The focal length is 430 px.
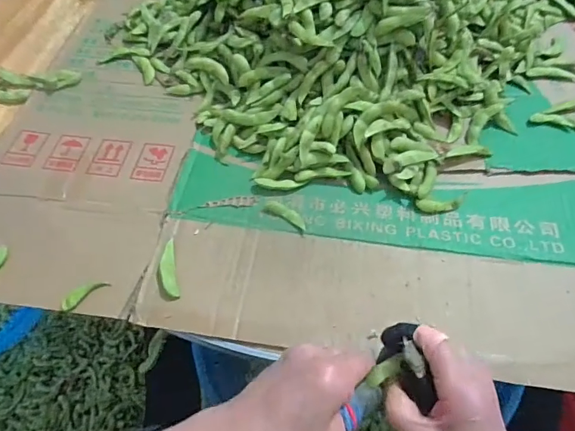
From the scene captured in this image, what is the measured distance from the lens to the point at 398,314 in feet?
1.270

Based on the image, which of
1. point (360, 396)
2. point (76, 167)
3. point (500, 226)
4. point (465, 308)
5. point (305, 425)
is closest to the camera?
point (305, 425)

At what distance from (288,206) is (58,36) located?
17.89 inches

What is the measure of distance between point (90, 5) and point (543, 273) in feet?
2.351

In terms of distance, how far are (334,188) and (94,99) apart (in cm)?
33.2

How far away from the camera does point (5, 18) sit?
644mm

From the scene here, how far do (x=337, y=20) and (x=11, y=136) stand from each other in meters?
0.407

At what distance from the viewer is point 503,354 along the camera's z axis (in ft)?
1.222

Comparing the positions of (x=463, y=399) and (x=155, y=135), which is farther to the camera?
(x=155, y=135)

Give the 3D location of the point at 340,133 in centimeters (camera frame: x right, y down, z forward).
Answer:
(5.7, -8.9, 46.2)

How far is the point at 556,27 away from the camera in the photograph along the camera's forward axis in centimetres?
57.5

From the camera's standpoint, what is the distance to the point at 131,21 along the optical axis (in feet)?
1.967

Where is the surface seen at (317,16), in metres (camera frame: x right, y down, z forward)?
(0.033, -0.217, 0.465)

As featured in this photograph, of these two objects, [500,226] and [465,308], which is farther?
[500,226]

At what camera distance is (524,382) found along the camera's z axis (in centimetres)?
36.1

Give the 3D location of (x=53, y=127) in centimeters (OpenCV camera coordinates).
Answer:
(-28.4, -10.8, 51.9)

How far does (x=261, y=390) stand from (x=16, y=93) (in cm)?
50.8

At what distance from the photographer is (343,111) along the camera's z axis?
46.4 centimetres

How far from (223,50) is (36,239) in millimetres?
302

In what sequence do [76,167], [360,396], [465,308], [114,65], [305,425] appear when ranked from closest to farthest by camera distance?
[305,425], [360,396], [465,308], [76,167], [114,65]

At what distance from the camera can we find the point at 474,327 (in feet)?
1.246

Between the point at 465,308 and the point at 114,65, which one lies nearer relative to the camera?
the point at 465,308

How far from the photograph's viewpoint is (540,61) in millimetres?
548
